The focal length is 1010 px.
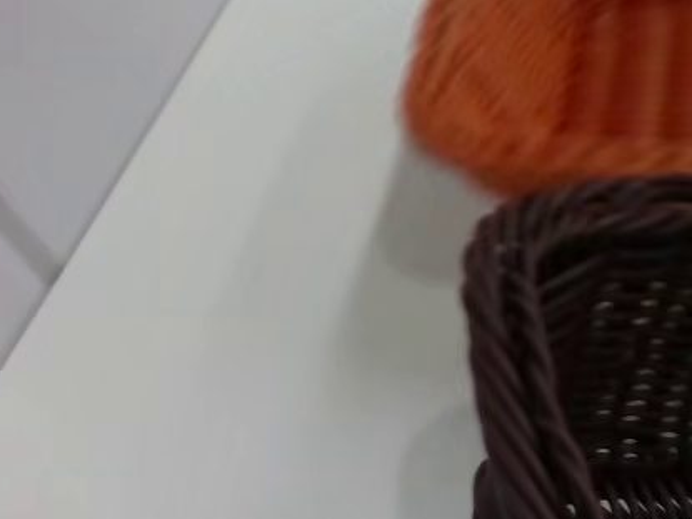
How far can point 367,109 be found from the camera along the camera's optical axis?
1.704 ft

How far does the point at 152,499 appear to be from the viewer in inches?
16.62

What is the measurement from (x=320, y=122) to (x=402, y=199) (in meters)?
0.074

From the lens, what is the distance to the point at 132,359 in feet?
1.543

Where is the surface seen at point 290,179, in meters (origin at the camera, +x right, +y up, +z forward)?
(-0.027, 0.040, 0.508)

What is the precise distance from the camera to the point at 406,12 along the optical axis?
550 mm

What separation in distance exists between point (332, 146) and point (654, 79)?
0.513ft

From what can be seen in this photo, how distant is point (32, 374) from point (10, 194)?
8.5 cm

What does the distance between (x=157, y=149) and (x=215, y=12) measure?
92 millimetres

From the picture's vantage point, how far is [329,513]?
39.5cm

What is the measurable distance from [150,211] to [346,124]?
110 millimetres

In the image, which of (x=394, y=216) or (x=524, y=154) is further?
(x=394, y=216)

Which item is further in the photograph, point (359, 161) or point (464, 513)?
point (359, 161)

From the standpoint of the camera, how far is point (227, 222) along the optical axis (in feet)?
1.653

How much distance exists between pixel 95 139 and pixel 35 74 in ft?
0.179

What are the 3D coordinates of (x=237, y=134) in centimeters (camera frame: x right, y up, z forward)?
(-5.7, 6.6, 53.8)

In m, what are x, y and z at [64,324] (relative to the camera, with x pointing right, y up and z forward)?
(-0.137, -0.032, 0.496)

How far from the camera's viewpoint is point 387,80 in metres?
0.526

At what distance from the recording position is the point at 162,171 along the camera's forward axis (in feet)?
1.772

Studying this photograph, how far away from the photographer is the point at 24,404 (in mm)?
474
